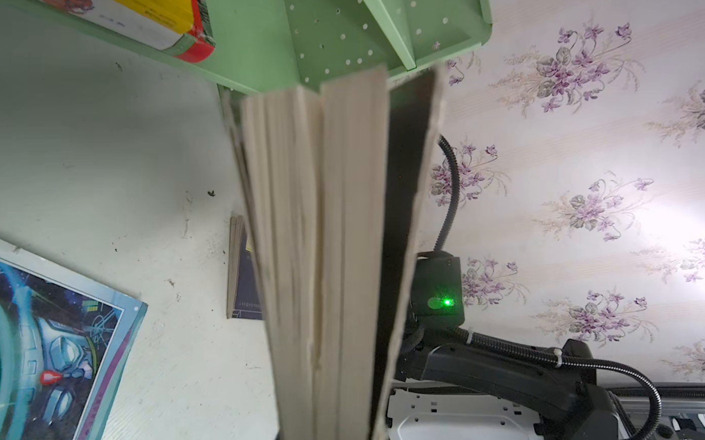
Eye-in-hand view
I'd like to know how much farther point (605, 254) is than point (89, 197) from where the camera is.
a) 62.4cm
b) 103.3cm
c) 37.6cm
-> c
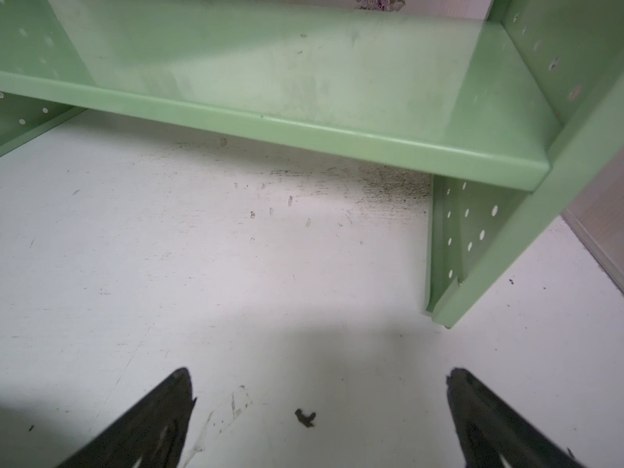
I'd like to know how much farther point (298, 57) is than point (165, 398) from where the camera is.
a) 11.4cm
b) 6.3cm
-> b
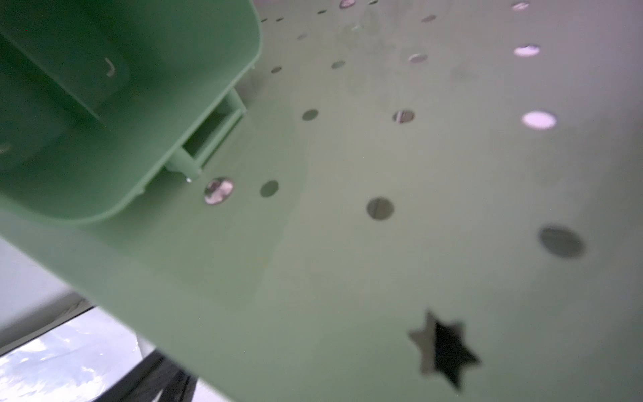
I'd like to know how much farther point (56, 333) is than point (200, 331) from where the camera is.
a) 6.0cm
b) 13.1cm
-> a
